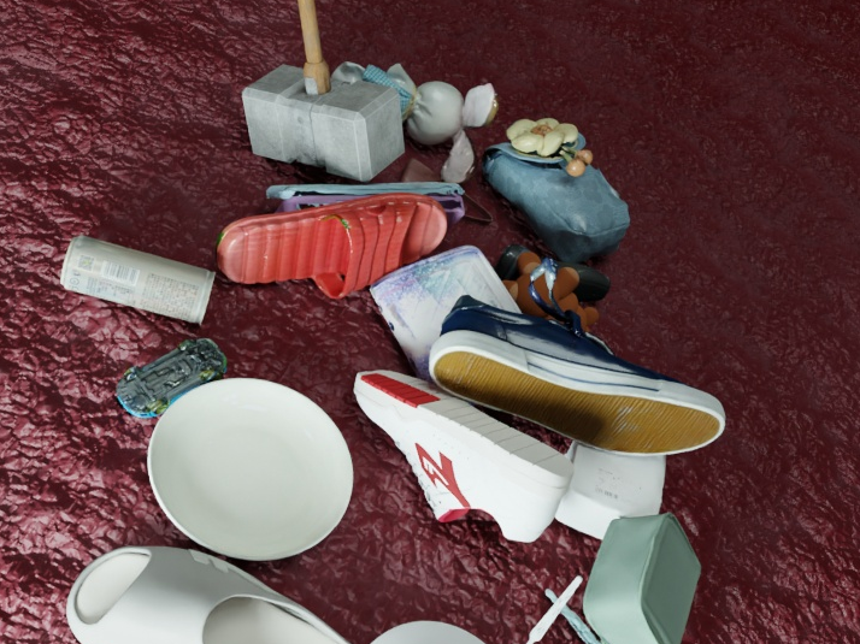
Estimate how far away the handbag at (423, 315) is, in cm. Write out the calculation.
Edges: (392, 335), (494, 269)
Actual span across the line of sight: about 12.7 cm
Span in the image = sqrt((494 - 392)^2 + (335 - 269)^2) = 121 px
Focal length: about 1110 px
Distance from the camera = focal length * actual span / span in the image = 1110 * 12.7 / 121 = 116.5 cm
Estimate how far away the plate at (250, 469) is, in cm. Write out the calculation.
Edges: (146, 469), (353, 469)
Actual span across the line of sight: about 18.5 cm
Span in the image = 353 - 146 = 207 px
Distance from the camera = focal length * actual span / span in the image = 1110 * 18.5 / 207 = 99.2 cm
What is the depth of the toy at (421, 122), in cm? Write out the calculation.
Edges: (341, 63), (466, 179)
Actual span across the line of sight: about 20.6 cm
Span in the image = sqrt((466 - 341)^2 + (179 - 63)^2) = 171 px
Distance from the camera = focal length * actual span / span in the image = 1110 * 20.6 / 171 = 133.7 cm
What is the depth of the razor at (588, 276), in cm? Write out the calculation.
Edges: (498, 258), (608, 290)
Actual span across the line of sight: about 13.2 cm
Span in the image = sqrt((608 - 498)^2 + (290 - 258)^2) = 115 px
Distance from the camera = focal length * actual span / span in the image = 1110 * 13.2 / 115 = 127.4 cm
